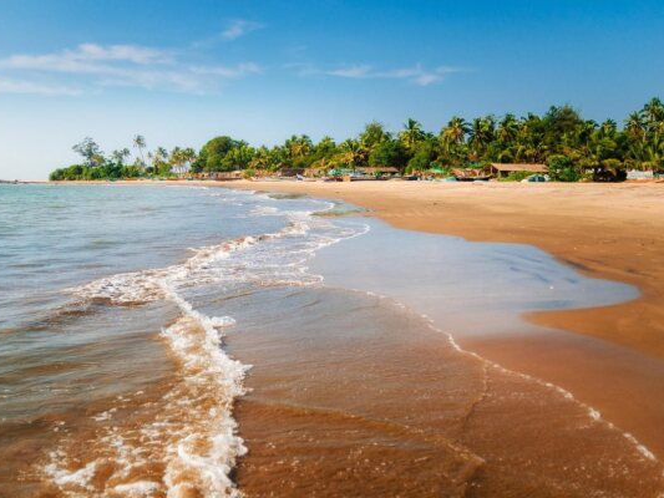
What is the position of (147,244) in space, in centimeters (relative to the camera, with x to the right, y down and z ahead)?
(-564, -13, 1608)

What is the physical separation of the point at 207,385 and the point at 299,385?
835 millimetres

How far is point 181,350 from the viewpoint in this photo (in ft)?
19.2

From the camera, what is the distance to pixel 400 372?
5078 mm

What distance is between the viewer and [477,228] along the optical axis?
18.3 metres

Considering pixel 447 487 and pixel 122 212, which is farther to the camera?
pixel 122 212

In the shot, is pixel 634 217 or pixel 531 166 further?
pixel 531 166

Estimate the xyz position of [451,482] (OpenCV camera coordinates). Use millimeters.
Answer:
(702, 1377, 3190)

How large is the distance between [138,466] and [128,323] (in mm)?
3962

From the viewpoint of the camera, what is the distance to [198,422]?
402 cm

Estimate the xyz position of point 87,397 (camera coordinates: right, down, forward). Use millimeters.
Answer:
(-2103, 1283, 4505)

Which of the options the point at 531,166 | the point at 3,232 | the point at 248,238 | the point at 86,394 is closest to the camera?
the point at 86,394

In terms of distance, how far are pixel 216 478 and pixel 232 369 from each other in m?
2.00

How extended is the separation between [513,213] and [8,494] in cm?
2333

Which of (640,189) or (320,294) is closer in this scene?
(320,294)

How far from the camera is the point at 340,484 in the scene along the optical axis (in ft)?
10.4

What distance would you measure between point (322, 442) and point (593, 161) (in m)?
59.9

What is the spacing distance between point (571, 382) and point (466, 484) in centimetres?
207

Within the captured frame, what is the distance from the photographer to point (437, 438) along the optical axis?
3729 mm

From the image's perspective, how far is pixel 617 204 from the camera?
2515 cm

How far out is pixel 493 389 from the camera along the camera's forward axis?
463 centimetres

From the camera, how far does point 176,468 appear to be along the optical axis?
132 inches

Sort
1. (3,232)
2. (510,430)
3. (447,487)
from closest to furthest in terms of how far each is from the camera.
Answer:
(447,487) → (510,430) → (3,232)
